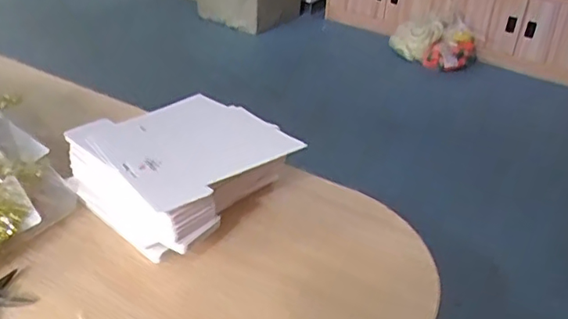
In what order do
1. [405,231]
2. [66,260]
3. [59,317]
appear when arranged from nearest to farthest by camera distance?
[59,317]
[66,260]
[405,231]

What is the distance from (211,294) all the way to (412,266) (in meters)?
0.19

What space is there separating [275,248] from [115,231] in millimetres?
162

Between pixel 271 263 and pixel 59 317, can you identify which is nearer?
pixel 59 317

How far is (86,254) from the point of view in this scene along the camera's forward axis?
537 mm

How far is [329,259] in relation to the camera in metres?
0.53

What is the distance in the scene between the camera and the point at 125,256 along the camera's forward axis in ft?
1.76

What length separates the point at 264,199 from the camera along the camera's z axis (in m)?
0.62

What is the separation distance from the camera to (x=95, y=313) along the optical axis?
0.47 meters

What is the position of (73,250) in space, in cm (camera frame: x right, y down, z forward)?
(-20.5, 8.9, 54.1)

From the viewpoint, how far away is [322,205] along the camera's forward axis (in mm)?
614

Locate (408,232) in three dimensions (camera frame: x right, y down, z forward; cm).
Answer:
(13.0, 7.7, 58.1)

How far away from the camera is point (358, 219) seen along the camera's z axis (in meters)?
0.59

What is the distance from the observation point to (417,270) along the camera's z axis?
1.744 feet

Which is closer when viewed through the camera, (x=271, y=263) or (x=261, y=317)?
(x=261, y=317)

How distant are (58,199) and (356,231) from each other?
1.028 ft

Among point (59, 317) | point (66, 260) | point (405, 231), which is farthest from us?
point (405, 231)

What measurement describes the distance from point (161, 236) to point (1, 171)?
0.19 m

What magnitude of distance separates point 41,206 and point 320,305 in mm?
304

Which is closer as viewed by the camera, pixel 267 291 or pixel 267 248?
pixel 267 291

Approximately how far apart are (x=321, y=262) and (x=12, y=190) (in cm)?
31.5

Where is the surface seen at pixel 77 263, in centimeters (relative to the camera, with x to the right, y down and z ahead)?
(-19.6, 9.9, 52.4)

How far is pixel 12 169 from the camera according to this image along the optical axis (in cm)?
57.1
